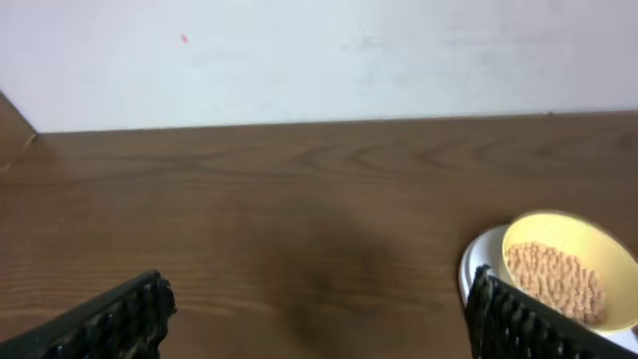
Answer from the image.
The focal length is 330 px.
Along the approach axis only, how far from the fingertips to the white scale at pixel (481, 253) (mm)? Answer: Looks like 216 mm.
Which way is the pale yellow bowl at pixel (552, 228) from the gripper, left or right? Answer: Right for the pale yellow bowl at pixel (552, 228).
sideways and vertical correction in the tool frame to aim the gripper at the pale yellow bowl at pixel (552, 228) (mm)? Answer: Move 244 mm right and 123 mm down.
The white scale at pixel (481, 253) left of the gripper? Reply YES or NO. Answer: NO.
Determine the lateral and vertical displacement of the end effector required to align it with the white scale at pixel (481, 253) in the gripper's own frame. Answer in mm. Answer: It's 179 mm right and 160 mm down in the gripper's frame.
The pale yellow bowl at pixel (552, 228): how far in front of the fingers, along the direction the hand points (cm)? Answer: Around 21.1 cm forward.
